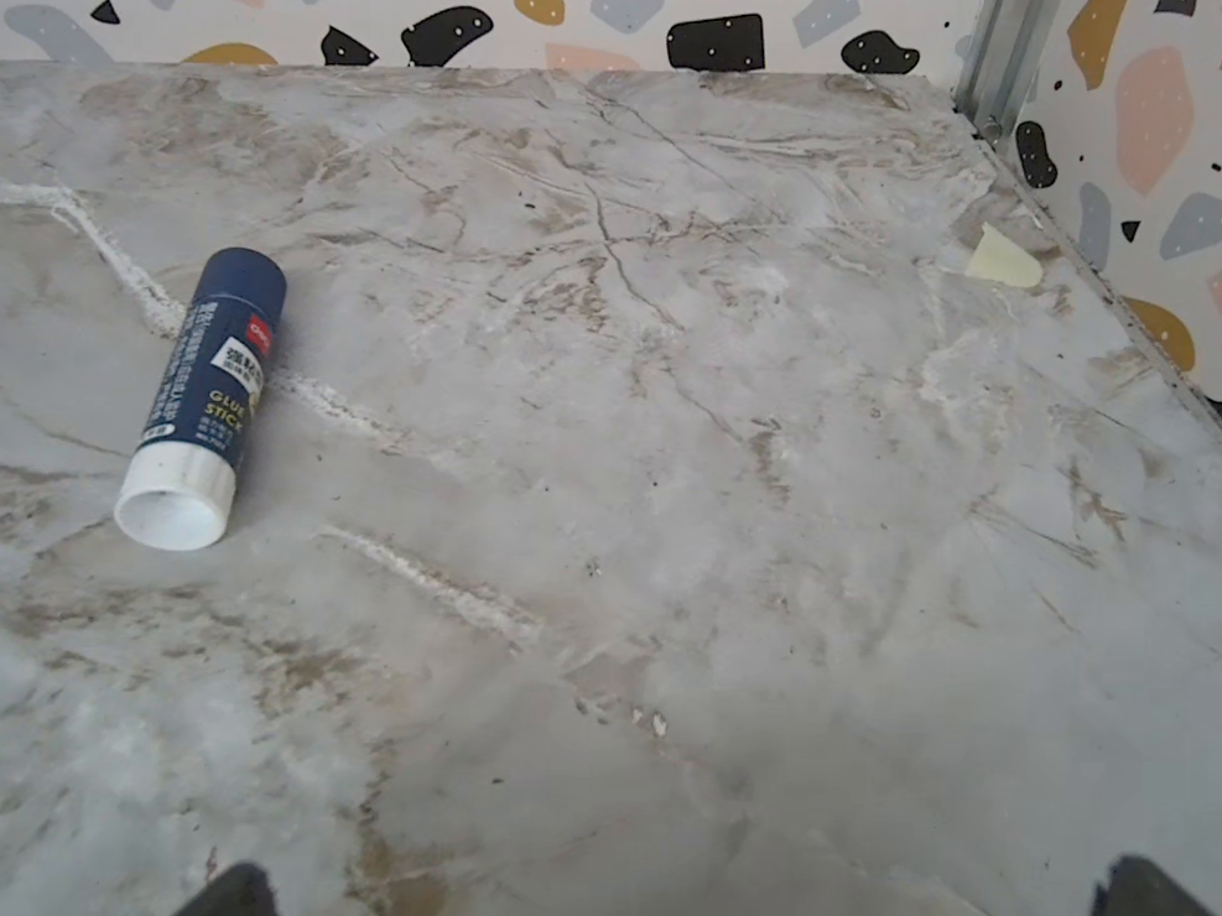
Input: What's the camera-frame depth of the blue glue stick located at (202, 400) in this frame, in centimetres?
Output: 22.8 cm
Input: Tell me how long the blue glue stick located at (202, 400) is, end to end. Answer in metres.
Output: 0.096 m
